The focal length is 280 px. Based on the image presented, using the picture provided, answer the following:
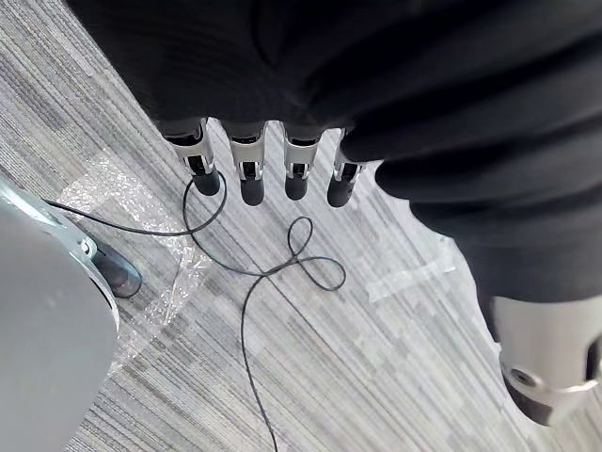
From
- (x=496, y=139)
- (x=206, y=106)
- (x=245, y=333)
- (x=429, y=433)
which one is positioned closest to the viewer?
(x=496, y=139)

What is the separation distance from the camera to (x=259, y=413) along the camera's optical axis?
64.9 centimetres

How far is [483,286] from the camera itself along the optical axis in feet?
0.357

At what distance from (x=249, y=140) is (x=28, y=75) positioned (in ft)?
1.914

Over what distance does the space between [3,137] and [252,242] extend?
0.452m

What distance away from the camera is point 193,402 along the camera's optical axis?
22.94 inches

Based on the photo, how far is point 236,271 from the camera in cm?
62.9

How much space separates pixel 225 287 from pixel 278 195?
24.4 centimetres

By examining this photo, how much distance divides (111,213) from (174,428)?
43.8 cm

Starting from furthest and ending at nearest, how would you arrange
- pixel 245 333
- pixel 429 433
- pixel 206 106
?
1. pixel 429 433
2. pixel 245 333
3. pixel 206 106

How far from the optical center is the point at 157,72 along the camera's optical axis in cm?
7.4

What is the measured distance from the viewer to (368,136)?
6.9 centimetres

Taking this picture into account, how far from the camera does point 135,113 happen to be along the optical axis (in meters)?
0.541

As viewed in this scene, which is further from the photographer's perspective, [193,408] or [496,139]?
[193,408]

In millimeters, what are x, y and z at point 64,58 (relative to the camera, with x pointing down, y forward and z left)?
(-310, 490, 426)

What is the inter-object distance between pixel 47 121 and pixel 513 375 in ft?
2.271

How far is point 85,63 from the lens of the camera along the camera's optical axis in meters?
0.503

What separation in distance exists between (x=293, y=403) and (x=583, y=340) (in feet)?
2.311

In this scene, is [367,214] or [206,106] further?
[367,214]

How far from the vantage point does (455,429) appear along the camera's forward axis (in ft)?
3.142

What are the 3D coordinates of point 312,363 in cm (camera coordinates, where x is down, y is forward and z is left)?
(31.9, 71.4, -1.2)

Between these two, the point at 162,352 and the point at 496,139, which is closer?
the point at 496,139

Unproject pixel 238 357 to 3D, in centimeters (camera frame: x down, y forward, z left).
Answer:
(26.8, 62.9, 15.4)
